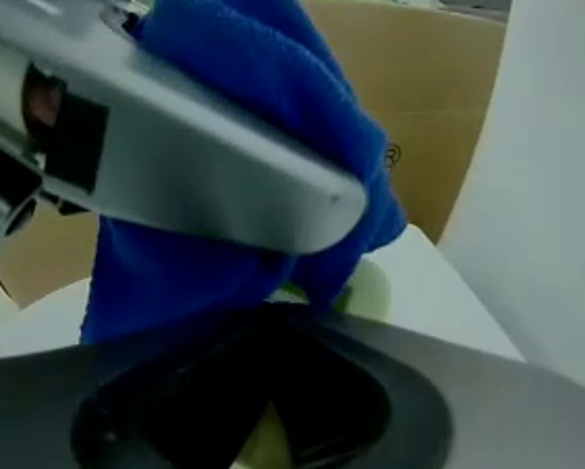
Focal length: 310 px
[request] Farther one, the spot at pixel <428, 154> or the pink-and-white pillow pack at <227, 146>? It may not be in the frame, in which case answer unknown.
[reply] unknown
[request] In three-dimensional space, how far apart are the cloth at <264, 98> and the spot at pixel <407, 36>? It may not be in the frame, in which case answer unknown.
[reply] 313 mm
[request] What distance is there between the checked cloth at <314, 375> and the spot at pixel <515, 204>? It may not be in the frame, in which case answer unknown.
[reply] unknown
